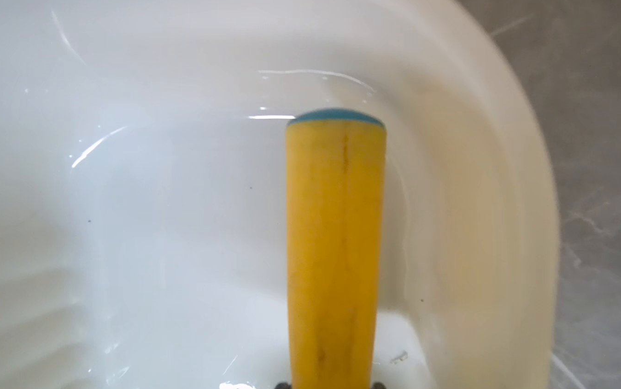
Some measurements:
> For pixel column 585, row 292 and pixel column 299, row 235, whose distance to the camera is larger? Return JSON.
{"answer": "pixel column 585, row 292"}
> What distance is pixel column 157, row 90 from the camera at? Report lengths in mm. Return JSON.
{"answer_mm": 113}
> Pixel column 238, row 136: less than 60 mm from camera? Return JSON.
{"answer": false}
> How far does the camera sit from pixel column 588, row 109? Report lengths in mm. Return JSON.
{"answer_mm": 104}
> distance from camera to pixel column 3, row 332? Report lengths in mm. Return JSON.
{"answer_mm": 107}
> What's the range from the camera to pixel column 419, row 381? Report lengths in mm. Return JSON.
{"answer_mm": 115}
